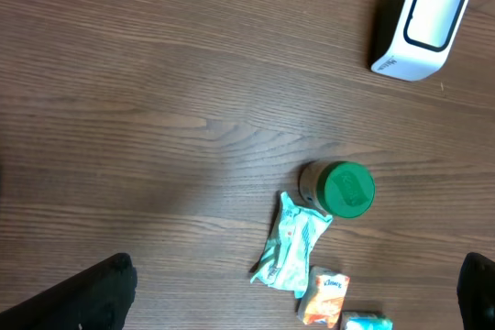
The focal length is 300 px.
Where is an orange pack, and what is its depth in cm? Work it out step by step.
Location: (321, 303)
Endpoints: (306, 293), (342, 304)
Apparent size = sqrt((342 - 306)^2 + (304 - 293)^2) = 38 px
Physical size ≈ 5.2 cm
Distance from the camera = focal length * physical size / apparent size = 300 * 5.2 / 38 = 41.1 cm
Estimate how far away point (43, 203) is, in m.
0.330
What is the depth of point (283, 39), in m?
0.401
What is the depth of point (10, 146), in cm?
32.0
